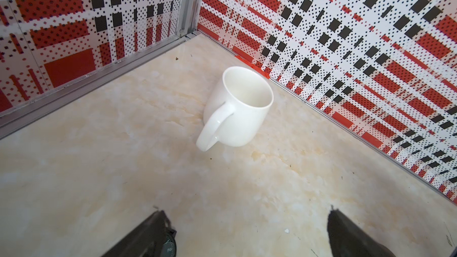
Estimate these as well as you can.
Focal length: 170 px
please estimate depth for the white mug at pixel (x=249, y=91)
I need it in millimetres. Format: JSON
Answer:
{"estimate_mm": 281}
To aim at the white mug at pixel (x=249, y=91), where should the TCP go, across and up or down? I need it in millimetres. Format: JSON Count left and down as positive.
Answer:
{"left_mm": -6, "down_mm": -4}
